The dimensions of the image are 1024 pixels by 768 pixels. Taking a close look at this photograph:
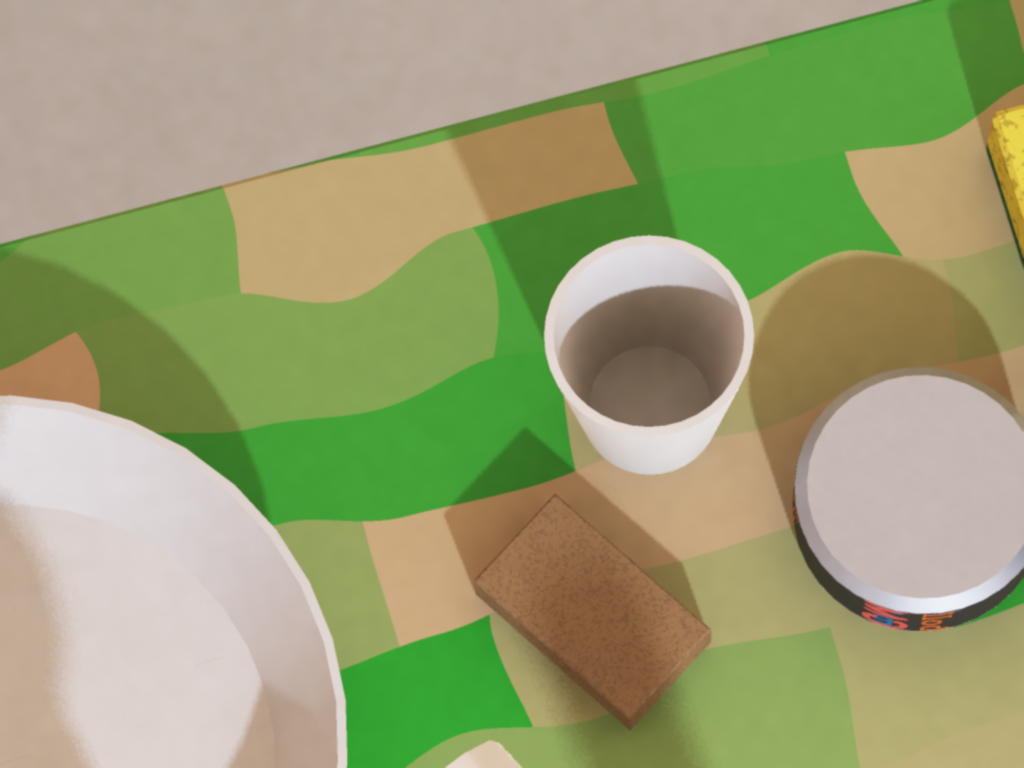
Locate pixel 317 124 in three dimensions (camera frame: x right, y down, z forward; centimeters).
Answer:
(-10.4, -13.9, 231.1)

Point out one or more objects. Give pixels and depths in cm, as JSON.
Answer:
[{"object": "cup", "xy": [649, 349], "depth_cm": 148.2}, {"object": "box", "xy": [592, 611], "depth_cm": 144.1}]

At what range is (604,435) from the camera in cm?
141.3

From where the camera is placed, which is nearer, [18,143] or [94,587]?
[94,587]

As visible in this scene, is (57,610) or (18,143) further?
(18,143)

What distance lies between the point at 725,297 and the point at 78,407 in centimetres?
22.0

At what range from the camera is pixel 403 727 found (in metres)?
1.452

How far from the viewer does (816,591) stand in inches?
57.51

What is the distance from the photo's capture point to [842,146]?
150.5 cm

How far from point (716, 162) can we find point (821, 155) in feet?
0.120

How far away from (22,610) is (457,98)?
2.918 ft

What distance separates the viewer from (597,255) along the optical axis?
1407 millimetres

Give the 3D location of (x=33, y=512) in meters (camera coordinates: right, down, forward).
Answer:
(-0.164, 0.044, 1.474)

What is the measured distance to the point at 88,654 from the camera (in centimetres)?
145.9

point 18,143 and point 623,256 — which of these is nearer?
point 623,256

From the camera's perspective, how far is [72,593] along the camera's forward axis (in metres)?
1.465

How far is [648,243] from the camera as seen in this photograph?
1408 mm

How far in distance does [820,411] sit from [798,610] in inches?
2.78
